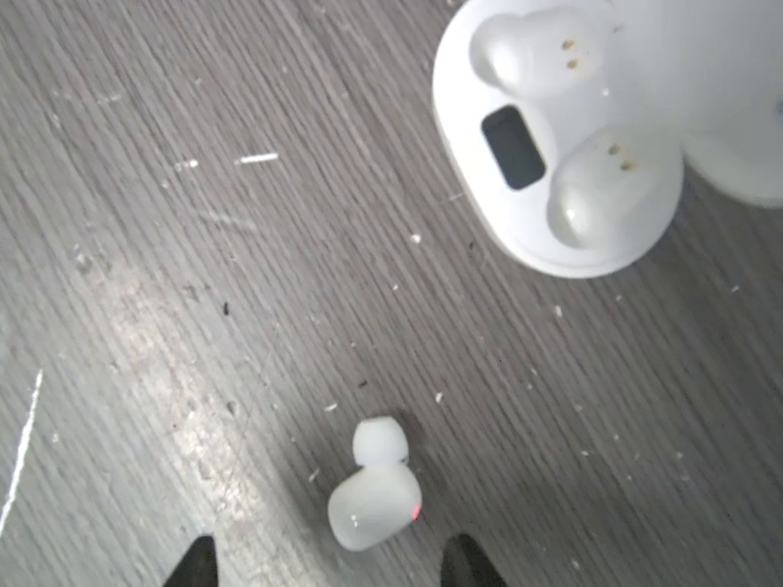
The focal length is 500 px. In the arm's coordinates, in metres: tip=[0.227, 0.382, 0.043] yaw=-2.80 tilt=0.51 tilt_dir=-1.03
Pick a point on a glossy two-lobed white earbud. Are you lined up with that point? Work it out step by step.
Glossy two-lobed white earbud: pixel (373, 495)
Going straight down, the gripper lands at: (341, 501)
Gap right in the picture ≈ 0.008 m
Gap up in the picture ≈ 0.001 m
Picture right, in the arm's axes = (cos(yaw), sin(yaw)) = (cos(-2.80), sin(-2.80)) = (-0.942, -0.335)
Picture up, in the arm's axes = (-sin(yaw), cos(yaw)) = (0.335, -0.942)
Move = gap right × picture right + gap up × picture up = 0.008 × (-0.942, -0.335) + 0.001 × (0.335, -0.942) = (-0.007, -0.004) m
Target = tip + move = (0.227, 0.382) + (-0.007, -0.004) = (0.220, 0.378) m
Distance to move = √((-0.007)² + (-0.004)²) = 0.008 m
Lined up (within 0.02 m)? 0.008 < 0.02, so yes
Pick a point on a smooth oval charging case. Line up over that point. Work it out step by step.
Smooth oval charging case: pixel (504, 239)
Going straight down, the gripper lands at: (341, 501)
Gap right in the picture ≈ 0.035 m
Gap up in the picture ≈ 0.057 m
Picture right, in the arm's axes = (cos(yaw), sin(yaw)) = (cos(-2.80), sin(-2.80)) = (-0.942, -0.335)
Picture up, in the arm's axes = (-sin(yaw), cos(yaw)) = (0.335, -0.942)
Move = gap right × picture right + gap up × picture up = 0.035 × (-0.942, -0.335) + 0.057 × (0.335, -0.942) = (-0.014, -0.065) m
Target = tip + move = (0.227, 0.382) + (-0.014, -0.065) = (0.213, 0.317) m
Distance to move = √((-0.014)² + (-0.065)²) = 0.066 m
Lined up before moving (within 0.02 m)? 0.066 ≥ 0.02, so no
